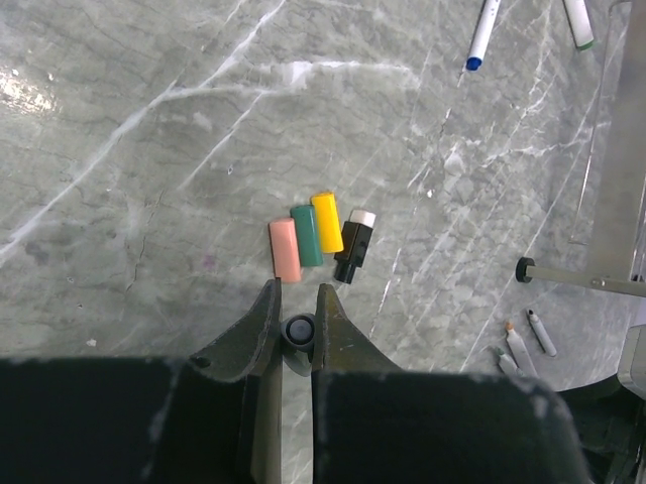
How far back from the lens is point <191, 119>?
1) 163 mm
2) 1071 mm
3) 305 mm
4) 572 mm
Answer: 1) 163 mm
How far back from the lens is point <296, 77>?
1) 342 mm
2) 59 mm
3) 191 mm
4) 106 mm
Answer: 3) 191 mm
How far back from the lens is point <61, 118>?
1) 63 mm
2) 136 mm
Answer: 2) 136 mm
